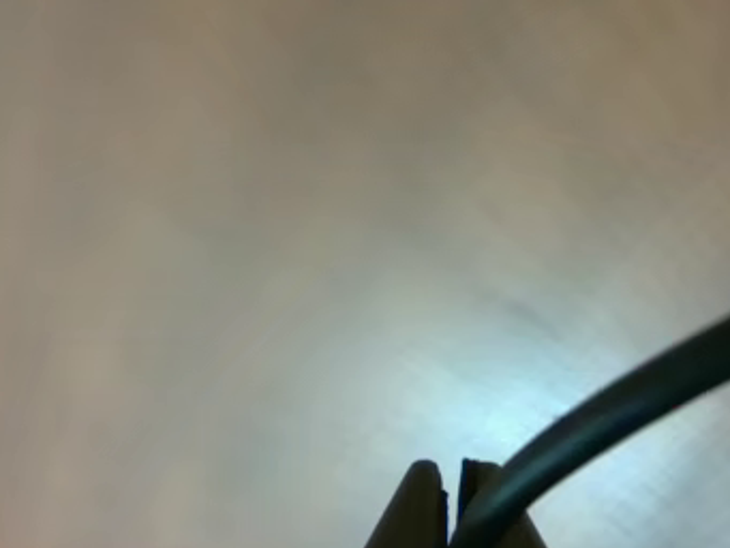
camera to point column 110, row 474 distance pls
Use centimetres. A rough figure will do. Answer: 40 cm
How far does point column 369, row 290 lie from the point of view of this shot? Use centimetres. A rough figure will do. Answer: 24 cm
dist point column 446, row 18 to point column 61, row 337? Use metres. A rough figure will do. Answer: 0.31 m
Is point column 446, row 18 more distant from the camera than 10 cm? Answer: yep
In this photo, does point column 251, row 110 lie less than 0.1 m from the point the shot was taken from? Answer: nope
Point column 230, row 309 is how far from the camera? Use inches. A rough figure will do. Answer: 12 in
